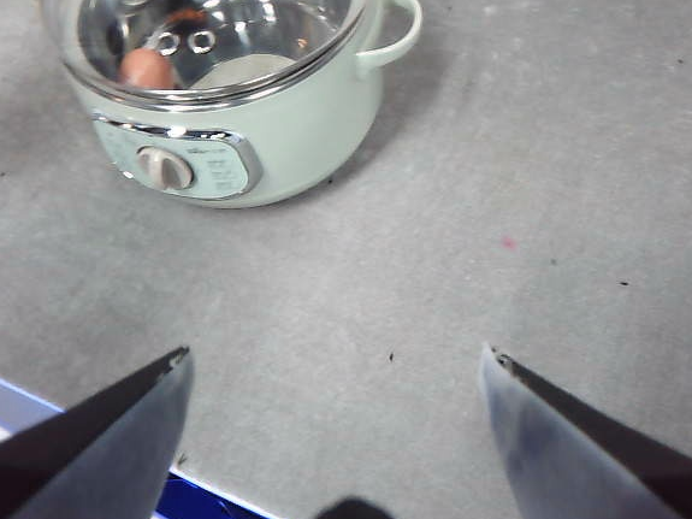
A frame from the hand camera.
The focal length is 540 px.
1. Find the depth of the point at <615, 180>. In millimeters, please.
452 millimetres
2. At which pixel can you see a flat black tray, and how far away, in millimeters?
can't see any flat black tray
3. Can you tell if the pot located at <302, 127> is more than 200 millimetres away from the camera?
yes
